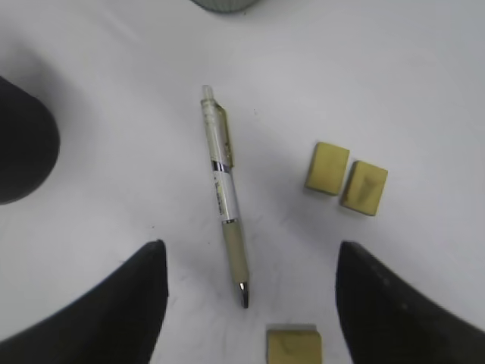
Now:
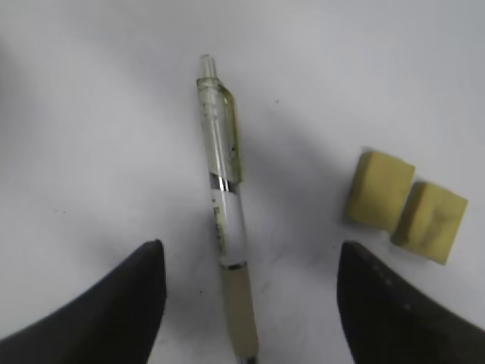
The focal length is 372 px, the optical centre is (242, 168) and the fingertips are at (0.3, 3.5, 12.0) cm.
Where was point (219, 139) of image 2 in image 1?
[216, 138]
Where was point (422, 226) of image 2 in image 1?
[357, 190]
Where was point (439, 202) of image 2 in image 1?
[367, 173]
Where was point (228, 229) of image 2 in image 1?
[225, 197]
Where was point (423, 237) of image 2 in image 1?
[359, 198]
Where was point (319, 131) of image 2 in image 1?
[285, 130]
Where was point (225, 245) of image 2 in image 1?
[224, 207]
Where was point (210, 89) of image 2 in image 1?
[209, 106]
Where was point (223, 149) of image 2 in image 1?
[219, 144]
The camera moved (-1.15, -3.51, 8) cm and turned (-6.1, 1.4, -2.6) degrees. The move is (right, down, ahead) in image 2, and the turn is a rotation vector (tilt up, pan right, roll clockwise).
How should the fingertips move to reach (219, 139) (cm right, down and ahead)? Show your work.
Same point in image 1: (216, 138)
Lens distortion: small
With the camera's turn undone = (216, 138) rotated by (6.1, -1.4, 2.6) degrees = (209, 96)
Shift in y = 96 - 139 = -43 px
Pixels from centre = 96 - 168 = -72 px
Depth = (focal length × move down - pixels from centre × move ahead) / shift = (372 × (-3.51) - (-72) × 8) / (-43) = (-1305.72 - (-576)) / (-43) = -729.72 / (-43) = 17.0 cm
Right of the camera = (x - centre x) × depth / focal length = (219 - 242) × 17.0 / 372 = -1.1 cm
Down from the camera = (y - centre y) × depth / focal length = (139 - 168) × 17.0 / 372 = -1.3 cm
From the fingertips = (right, down, depth) - fingertips = (-1.1, -1.3, 17.0) - (0.3, 3.5, 12.0) = (-1.4, -4.8, 5.0) cm
If I closed now, would that point be between the fingertips? no
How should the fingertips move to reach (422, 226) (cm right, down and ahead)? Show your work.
Same point in image 1: (357, 190)
Lens distortion: small
With the camera's turn undone = (357, 190) rotated by (6.1, -1.4, 2.6) degrees = (347, 155)
Shift in x = 347 - 422 = -75 px
Pixels from centre = 347 - 242 = 105 px
Depth = (focal length × move right - pixels from centre × move ahead) / shift = (372 × (-1.15) - 105 × 8) / (-75) = (-427.8 - 840) / (-75) = -1267.8 / (-75) = 16.9 cm
Right of the camera = (x - centre x) × depth / focal length = (422 - 242) × 16.9 / 372 = 8.2 cm
Down from the camera = (y - centre y) × depth / focal length = (226 - 168) × 16.9 / 372 = 2.6 cm
From the fingertips = (right, down, depth) - fingertips = (8.2, 2.6, 16.9) - (0.3, 3.5, 12.0) = (7.9, -0.9, 4.9) cm
If I closed now, would that point be between the fingertips? no
